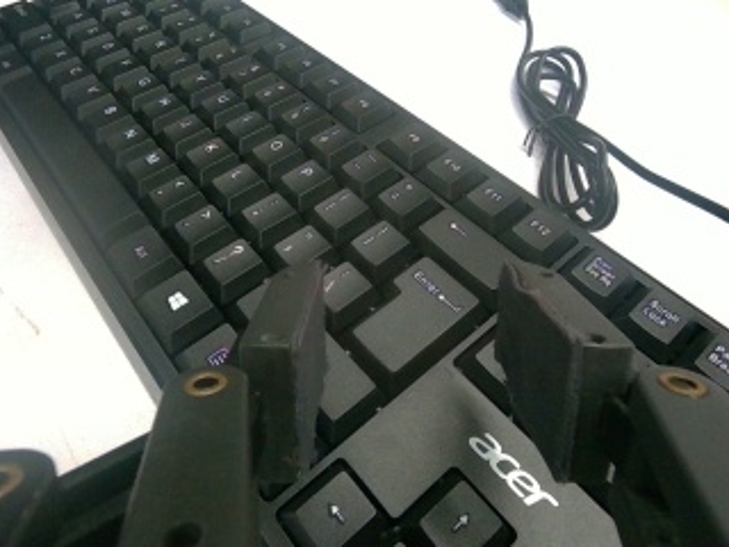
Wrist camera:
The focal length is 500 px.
Comparing how far the spot at (670, 491) and the spot at (108, 115) are from the camera, the farther is the spot at (108, 115).
Measured point to point, the keyboard located at (228, 147) and the spot at (559, 44) are 7.6 inches apart.
When the keyboard located at (228, 147) and the spot at (559, 44) are compared by distance to the camera, the closer is the keyboard located at (228, 147).
The camera's distance to the spot at (698, 297) comes out to 6.5 inches.
The spot at (130, 409) is at a depth of 5.6 inches.
In the depth comparison of the spot at (162, 306) and the spot at (588, 336), the closer one is the spot at (588, 336).
